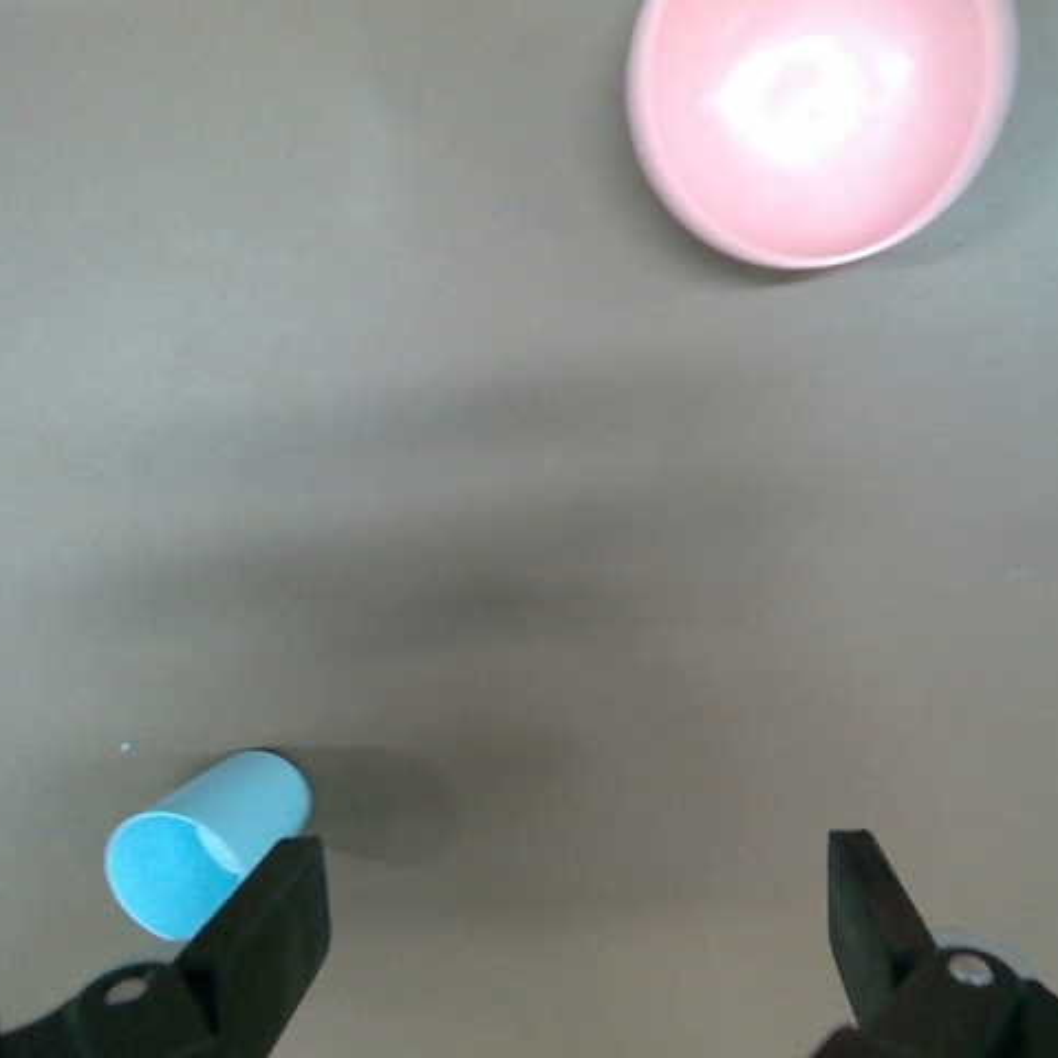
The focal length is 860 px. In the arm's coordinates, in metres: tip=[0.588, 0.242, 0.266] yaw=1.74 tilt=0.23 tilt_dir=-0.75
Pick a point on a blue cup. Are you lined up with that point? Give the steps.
Blue cup: at (184, 854)
Where the gripper would land: (709, 519)
Offset right in the image: about -0.279 m
Offset up in the image: about -0.184 m
Image right, in the arm's axes = (cos(yaw), sin(yaw)) = (cos(1.74), sin(1.74)) = (-0.168, 0.986)
Image up, in the arm's axes = (-sin(yaw), cos(yaw)) = (-0.986, -0.168)
Move = offset right * image right + offset up * image up = -0.279 * (-0.168, 0.986) + (-0.184) * (-0.986, -0.168) = (0.228, -0.244) m
New position = tip + move = (0.588, 0.242) + (0.228, -0.244) = (0.816, -0.002) m
Distance to move = sqrt(0.228^2 + (-0.244)^2) = 0.334 m
Lined up (within 0.02 m)? 0.334 >= 0.02, so no
